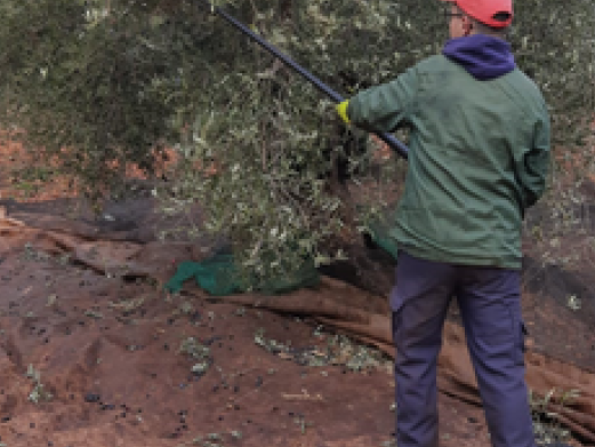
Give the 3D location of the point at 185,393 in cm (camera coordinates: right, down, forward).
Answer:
(-72, 109, 537)

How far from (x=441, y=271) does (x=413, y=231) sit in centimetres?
23

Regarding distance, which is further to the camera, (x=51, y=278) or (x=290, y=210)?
(x=51, y=278)

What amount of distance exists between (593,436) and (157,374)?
110 inches

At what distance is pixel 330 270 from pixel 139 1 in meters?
2.53

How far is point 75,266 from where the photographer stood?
8416mm

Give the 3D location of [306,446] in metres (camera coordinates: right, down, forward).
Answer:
(0.05, 1.23, 4.58)

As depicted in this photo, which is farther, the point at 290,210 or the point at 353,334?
the point at 353,334

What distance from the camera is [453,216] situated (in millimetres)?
3846

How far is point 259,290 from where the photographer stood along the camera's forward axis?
6.69m

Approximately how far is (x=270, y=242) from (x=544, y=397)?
2025 millimetres

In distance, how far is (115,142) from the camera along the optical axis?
6577mm

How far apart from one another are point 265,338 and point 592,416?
2376mm

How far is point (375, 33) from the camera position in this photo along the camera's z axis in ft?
18.5

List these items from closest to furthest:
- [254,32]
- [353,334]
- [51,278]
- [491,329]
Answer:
[491,329], [254,32], [353,334], [51,278]

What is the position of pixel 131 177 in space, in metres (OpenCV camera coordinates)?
(-1.53, -0.42, 7.85)

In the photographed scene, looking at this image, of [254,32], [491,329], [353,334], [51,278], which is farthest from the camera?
[51,278]

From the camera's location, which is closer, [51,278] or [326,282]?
[326,282]

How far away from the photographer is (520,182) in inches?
160

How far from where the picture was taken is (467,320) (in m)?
4.01

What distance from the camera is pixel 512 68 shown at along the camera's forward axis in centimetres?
396

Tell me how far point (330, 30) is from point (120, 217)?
6008 millimetres

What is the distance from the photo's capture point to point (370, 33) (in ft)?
18.5
